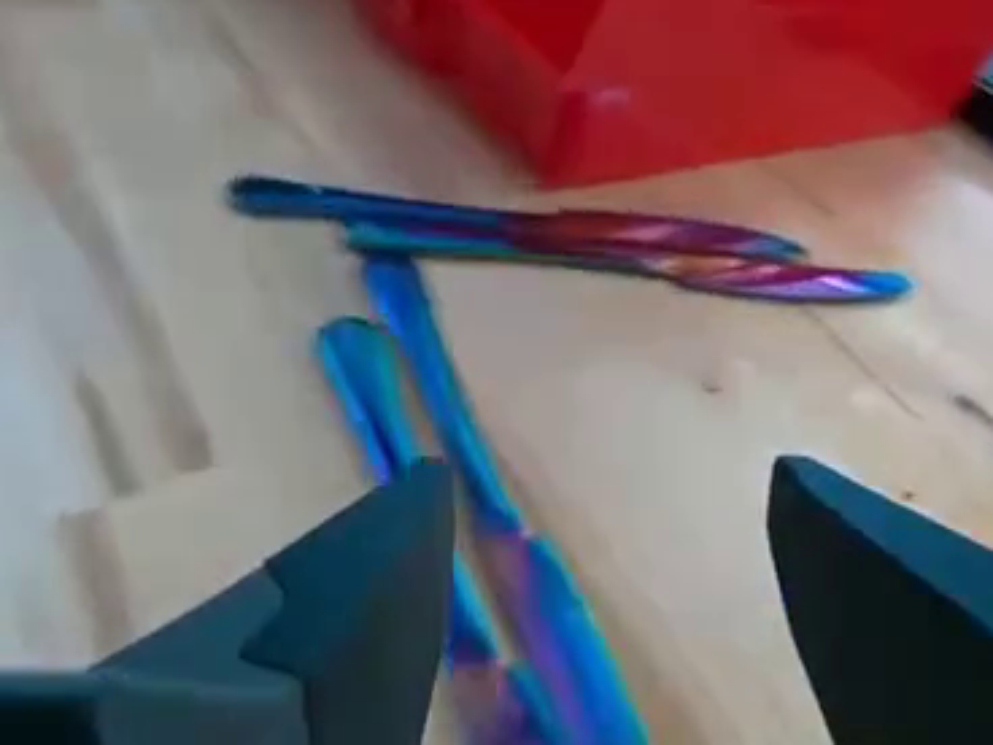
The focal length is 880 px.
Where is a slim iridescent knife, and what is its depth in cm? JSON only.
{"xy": [260, 195], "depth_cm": 32.7}
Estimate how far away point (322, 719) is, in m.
0.059
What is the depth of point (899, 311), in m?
0.352
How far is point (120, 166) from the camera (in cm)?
32.5
